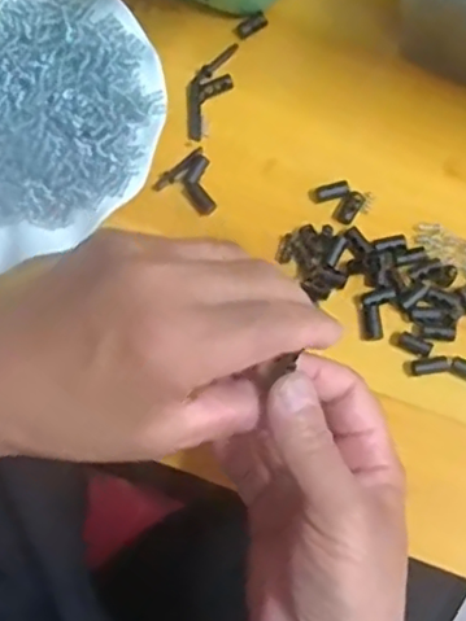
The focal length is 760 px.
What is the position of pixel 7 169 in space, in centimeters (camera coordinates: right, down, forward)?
(-12.3, -7.7, 43.1)

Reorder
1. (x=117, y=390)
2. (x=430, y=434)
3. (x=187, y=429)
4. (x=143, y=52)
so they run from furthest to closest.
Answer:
1. (x=143, y=52)
2. (x=430, y=434)
3. (x=187, y=429)
4. (x=117, y=390)

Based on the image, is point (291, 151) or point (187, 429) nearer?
point (187, 429)

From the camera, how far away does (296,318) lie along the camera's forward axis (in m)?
0.289

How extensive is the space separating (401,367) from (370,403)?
8.6cm

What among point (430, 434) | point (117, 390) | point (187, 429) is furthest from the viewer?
point (430, 434)

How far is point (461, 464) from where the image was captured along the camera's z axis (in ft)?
1.295

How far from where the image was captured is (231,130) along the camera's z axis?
0.454 m

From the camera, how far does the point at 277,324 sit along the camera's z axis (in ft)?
0.930

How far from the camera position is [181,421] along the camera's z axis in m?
0.298

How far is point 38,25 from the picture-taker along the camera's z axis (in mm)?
458

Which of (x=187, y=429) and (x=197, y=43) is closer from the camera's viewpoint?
(x=187, y=429)

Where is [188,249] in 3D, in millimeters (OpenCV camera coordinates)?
(-16, -23, 294)

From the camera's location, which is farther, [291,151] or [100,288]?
[291,151]

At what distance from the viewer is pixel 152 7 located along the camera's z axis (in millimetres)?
481

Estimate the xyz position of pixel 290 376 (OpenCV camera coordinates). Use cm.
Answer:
(2.3, 2.7, 30.7)

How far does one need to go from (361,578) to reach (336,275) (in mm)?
184

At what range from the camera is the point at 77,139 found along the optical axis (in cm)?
43.0

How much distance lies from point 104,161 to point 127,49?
0.070 meters

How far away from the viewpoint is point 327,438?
300 mm

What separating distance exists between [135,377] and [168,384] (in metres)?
0.011

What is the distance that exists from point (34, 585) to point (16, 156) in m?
0.249

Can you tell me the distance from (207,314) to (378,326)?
0.545 feet
